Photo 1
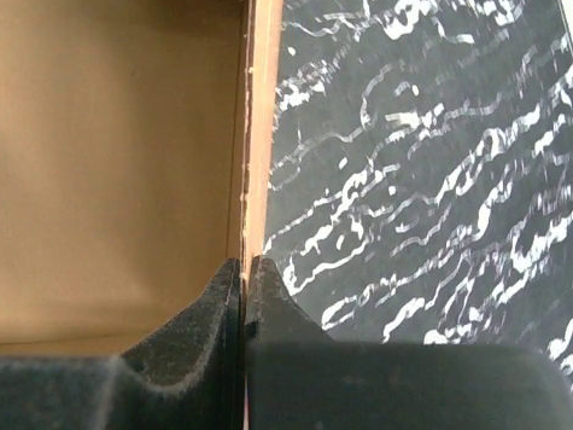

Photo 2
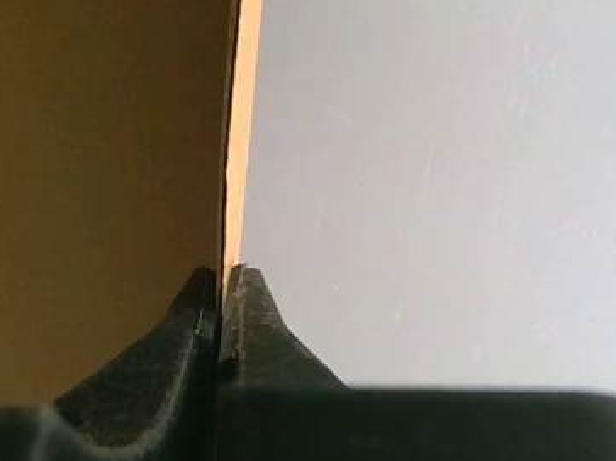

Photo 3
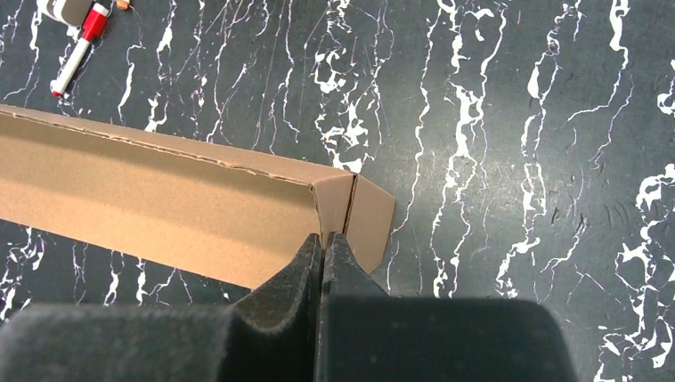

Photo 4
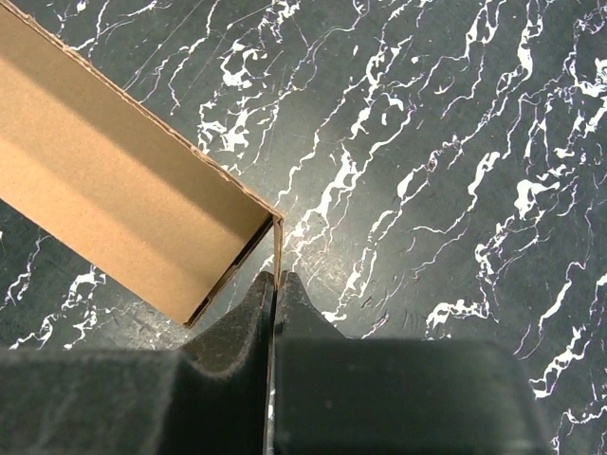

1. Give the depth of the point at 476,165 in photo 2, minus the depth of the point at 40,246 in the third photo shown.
10.3 cm
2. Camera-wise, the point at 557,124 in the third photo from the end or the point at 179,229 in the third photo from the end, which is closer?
the point at 179,229 in the third photo from the end
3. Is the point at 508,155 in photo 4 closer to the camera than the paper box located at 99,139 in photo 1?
no
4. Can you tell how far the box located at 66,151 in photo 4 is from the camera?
approx. 16.0 cm
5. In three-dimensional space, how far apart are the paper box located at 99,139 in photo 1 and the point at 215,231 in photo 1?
approx. 10.6 cm
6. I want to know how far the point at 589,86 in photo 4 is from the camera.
approx. 43.2 cm
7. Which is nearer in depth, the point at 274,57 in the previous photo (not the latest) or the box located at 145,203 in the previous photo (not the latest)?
the box located at 145,203 in the previous photo (not the latest)
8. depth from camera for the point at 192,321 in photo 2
approx. 10.9 cm
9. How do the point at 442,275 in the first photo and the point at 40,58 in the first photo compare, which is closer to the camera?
the point at 40,58 in the first photo
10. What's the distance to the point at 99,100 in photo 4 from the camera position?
approx. 16.0 cm
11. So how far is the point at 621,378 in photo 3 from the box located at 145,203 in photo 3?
approx. 36.4 cm
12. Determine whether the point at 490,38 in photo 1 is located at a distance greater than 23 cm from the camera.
yes
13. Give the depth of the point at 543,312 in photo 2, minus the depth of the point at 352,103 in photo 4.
19.2 cm
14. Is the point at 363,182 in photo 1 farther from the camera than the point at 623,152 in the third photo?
yes
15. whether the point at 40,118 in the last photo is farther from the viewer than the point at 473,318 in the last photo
no
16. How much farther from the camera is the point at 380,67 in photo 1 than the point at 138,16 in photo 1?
approx. 9.9 cm
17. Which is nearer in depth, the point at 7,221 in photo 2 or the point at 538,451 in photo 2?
the point at 538,451 in photo 2
